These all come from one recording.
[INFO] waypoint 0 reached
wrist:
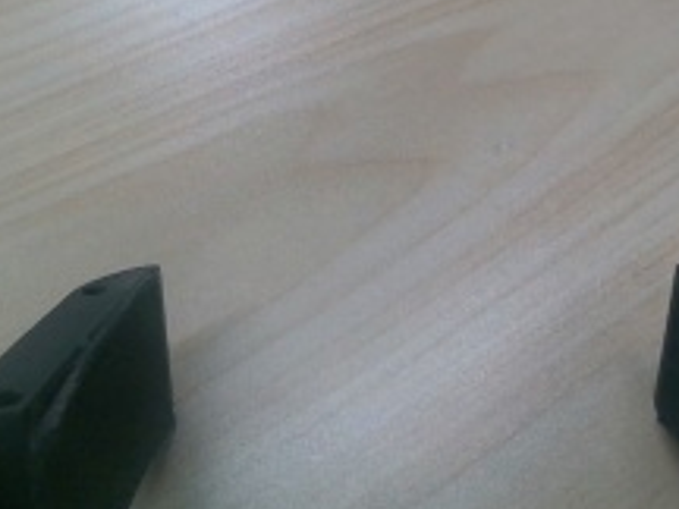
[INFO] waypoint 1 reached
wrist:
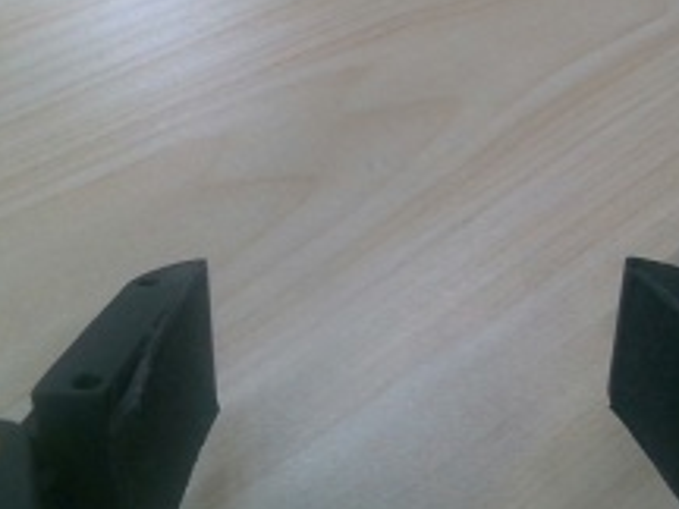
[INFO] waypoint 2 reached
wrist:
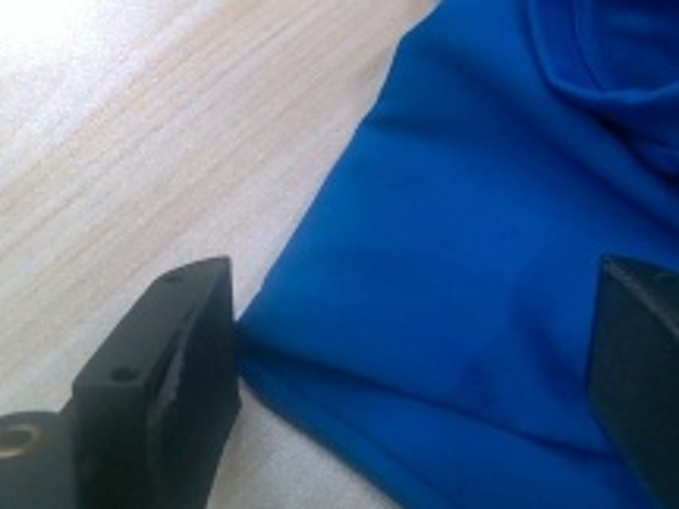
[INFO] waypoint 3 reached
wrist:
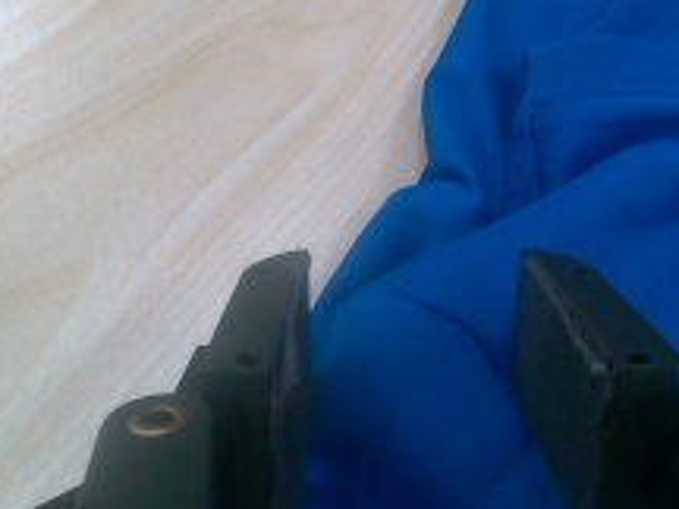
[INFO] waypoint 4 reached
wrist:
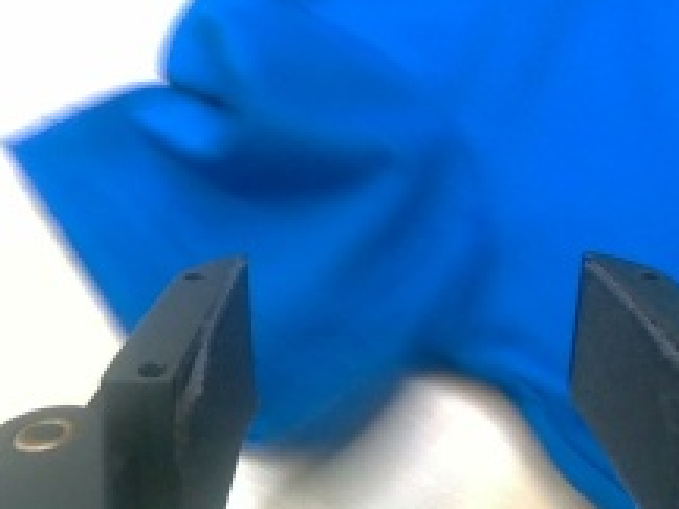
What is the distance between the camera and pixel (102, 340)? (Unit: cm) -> approx. 14.4 cm
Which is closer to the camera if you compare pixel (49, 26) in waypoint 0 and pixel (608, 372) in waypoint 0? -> pixel (608, 372) in waypoint 0
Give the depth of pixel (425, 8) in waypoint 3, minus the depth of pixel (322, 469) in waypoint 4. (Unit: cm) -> 5.9 cm
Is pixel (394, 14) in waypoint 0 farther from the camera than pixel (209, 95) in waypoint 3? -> no
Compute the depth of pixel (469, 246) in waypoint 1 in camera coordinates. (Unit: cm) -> approx. 14.4 cm
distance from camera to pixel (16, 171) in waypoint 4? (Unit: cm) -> approx. 16.9 cm
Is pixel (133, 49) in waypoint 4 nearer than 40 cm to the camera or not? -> yes
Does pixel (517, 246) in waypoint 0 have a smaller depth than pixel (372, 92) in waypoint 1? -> yes
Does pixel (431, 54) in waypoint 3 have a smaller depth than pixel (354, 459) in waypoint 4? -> no
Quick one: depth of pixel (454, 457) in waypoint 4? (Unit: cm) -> approx. 13.3 cm
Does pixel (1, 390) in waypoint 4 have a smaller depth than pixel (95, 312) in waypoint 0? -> no
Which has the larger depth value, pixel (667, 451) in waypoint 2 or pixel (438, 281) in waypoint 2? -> pixel (438, 281) in waypoint 2
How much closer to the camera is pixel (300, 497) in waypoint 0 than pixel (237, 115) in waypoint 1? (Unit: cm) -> 6.4 cm
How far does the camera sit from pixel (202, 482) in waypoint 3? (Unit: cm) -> approx. 6.1 cm
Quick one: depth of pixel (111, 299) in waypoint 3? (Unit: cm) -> approx. 14.3 cm
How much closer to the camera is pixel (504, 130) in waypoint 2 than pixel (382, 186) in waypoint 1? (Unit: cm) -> 3.3 cm
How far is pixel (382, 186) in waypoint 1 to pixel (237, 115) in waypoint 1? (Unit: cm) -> approx. 3.9 cm
